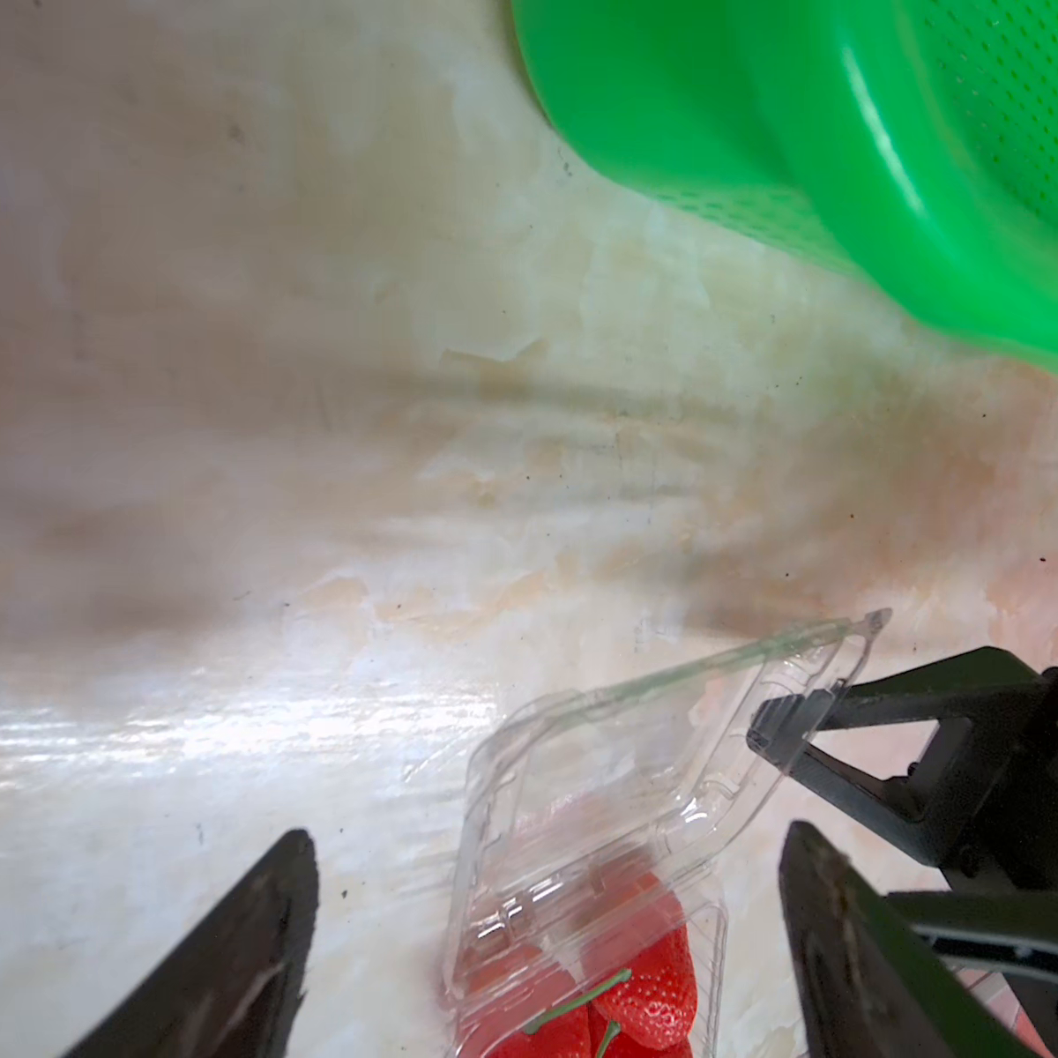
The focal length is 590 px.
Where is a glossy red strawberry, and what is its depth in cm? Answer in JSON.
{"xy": [648, 1004], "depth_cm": 19.0}
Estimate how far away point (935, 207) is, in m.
0.074
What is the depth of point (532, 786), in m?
0.182
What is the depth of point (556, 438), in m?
0.159
